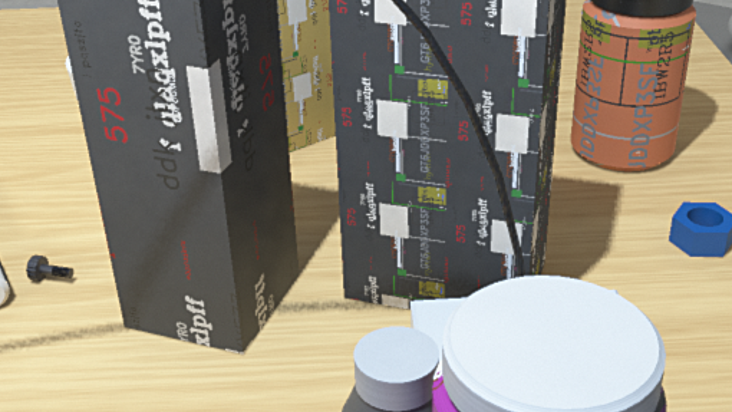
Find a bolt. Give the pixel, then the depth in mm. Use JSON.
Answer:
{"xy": [45, 269], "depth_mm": 554}

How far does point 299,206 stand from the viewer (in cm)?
61.9

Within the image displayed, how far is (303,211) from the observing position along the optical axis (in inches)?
24.15

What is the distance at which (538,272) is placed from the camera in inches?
21.11

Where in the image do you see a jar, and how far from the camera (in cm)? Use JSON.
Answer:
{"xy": [632, 63], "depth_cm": 59.8}

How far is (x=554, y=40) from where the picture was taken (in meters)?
0.456

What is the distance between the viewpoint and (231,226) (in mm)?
463

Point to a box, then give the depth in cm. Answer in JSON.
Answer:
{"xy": [185, 125], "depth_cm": 43.7}

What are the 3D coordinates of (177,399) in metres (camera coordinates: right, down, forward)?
(-0.090, 0.093, 0.474)

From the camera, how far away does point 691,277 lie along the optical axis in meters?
0.544

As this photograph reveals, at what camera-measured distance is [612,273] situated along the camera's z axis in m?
0.550

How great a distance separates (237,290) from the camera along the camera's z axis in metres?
0.481
